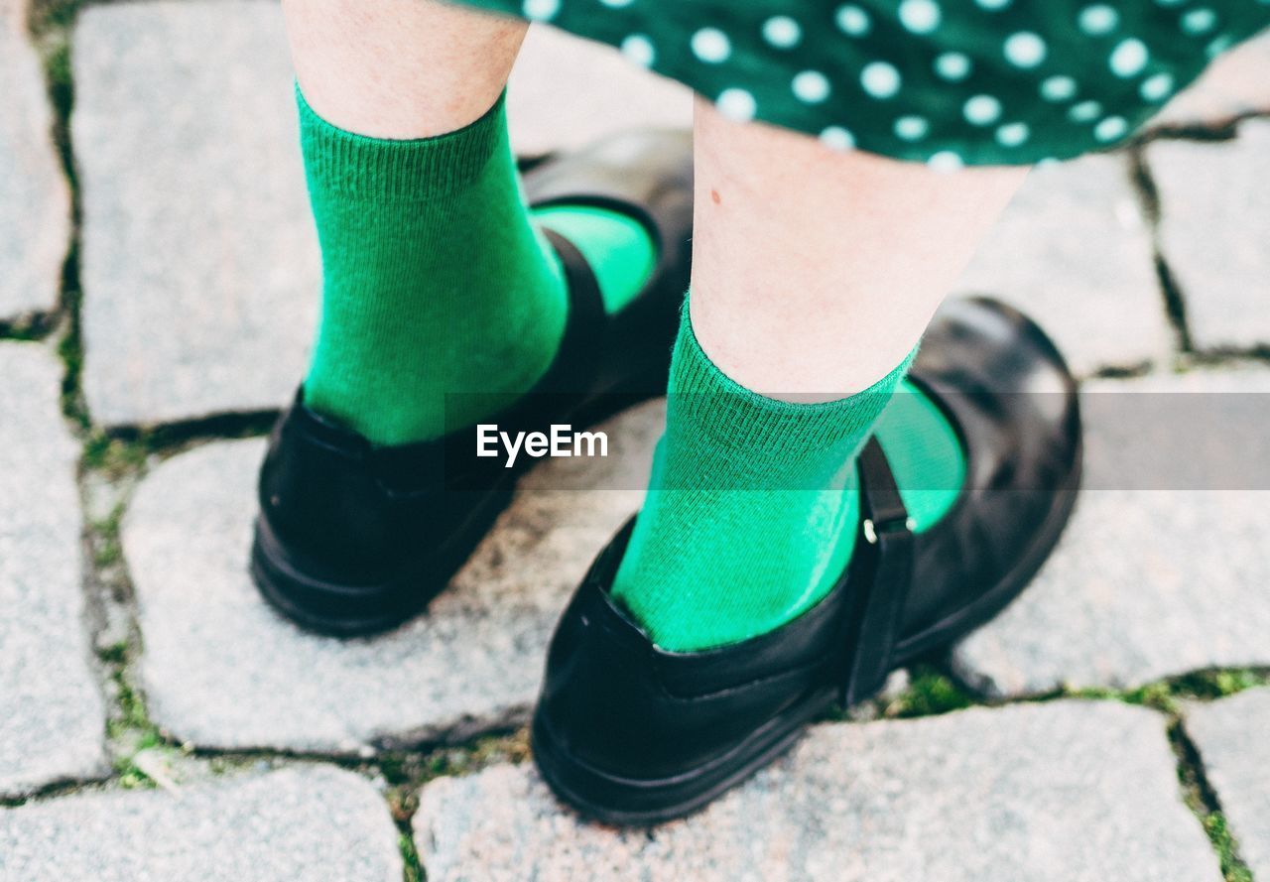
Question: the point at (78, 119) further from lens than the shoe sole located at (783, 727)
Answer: yes

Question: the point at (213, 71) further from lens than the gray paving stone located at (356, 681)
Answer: yes

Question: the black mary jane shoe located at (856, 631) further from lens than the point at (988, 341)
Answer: no

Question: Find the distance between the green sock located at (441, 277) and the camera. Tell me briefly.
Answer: The green sock located at (441, 277) sits about 50.2 cm away.

